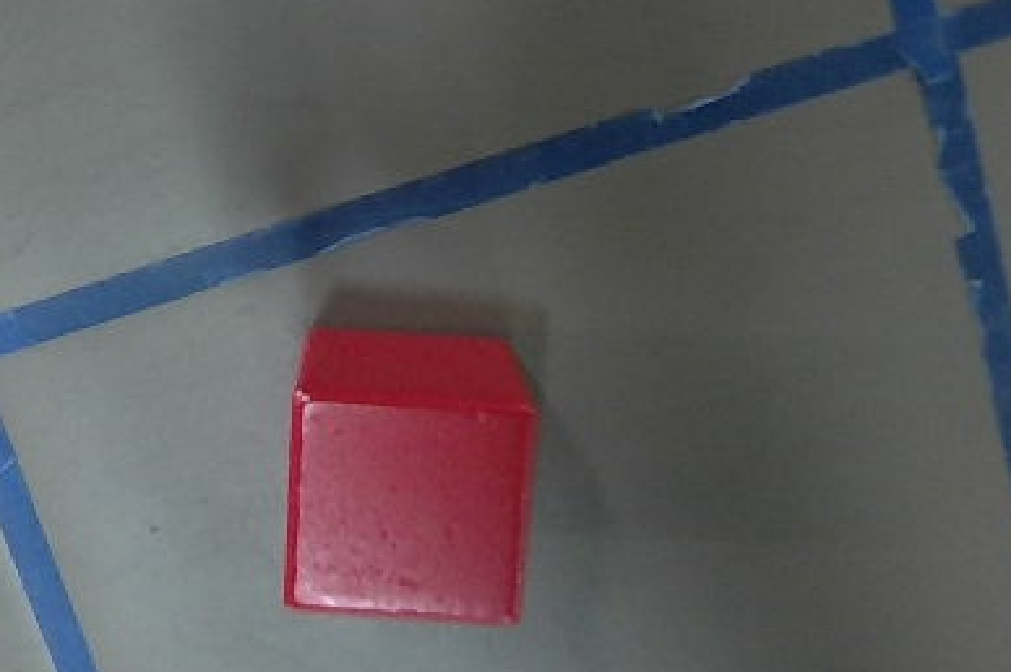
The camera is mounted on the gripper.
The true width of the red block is 4.8 cm.
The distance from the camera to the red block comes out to 23.9 cm.
